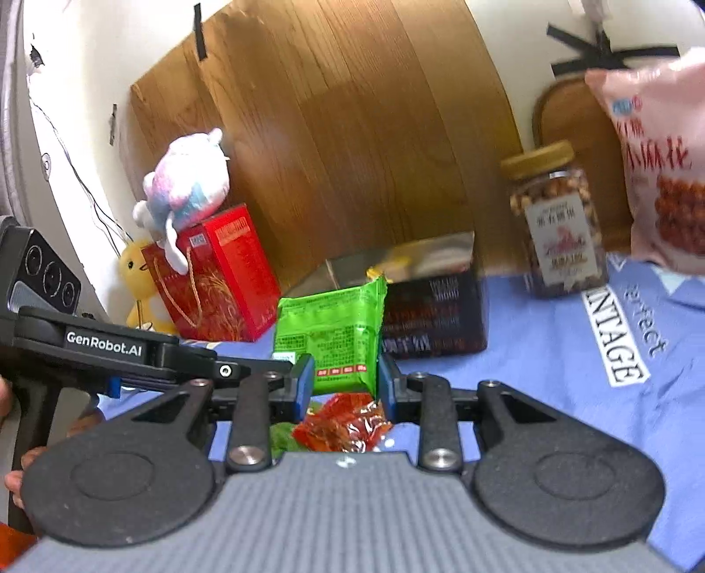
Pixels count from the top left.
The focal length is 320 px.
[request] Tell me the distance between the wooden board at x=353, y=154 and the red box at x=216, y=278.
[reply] About 25.8cm.
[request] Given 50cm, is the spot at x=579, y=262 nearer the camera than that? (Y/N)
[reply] Y.
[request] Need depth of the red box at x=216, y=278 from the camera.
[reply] About 45.1cm.
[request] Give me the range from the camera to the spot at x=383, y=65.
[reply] About 33.8cm.
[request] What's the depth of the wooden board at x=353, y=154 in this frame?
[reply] About 41.6cm.
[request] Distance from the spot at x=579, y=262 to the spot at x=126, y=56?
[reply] About 85.6cm.
